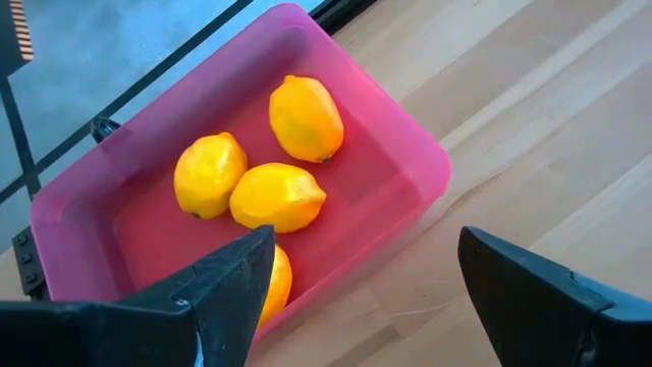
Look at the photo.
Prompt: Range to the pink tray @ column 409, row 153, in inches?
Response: It's 10.0 inches away.

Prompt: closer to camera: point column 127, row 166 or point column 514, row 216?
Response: Closer: point column 514, row 216

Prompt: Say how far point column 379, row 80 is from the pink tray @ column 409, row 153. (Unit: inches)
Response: About 2.9 inches apart.

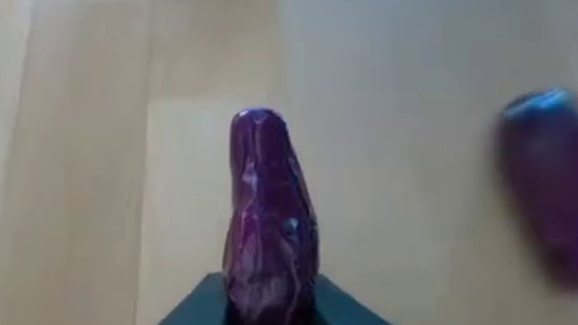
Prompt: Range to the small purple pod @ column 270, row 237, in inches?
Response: It's 3.8 inches away.

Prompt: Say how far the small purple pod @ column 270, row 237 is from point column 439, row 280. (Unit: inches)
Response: About 3.1 inches apart.

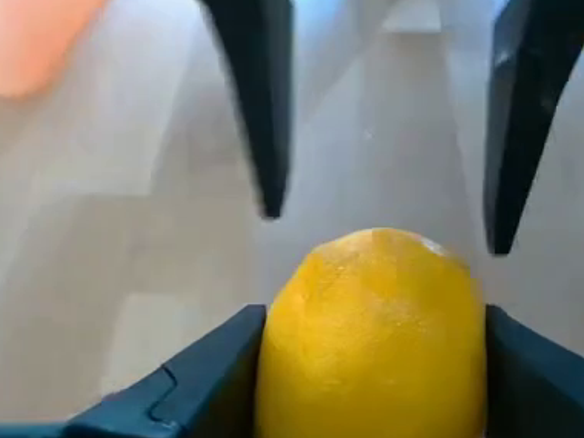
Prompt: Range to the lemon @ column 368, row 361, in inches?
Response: It's 3.0 inches away.

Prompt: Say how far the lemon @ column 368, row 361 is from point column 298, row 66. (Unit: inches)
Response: About 8.7 inches apart.

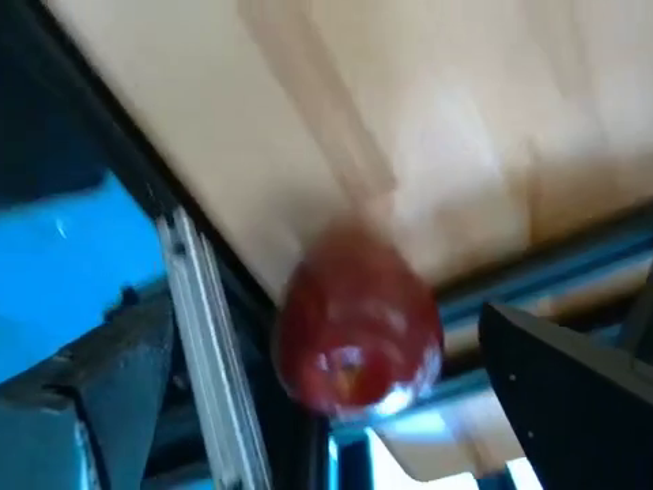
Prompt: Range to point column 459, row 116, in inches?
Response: It's 8.0 inches away.

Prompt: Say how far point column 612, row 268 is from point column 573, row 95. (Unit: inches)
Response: About 3.6 inches apart.

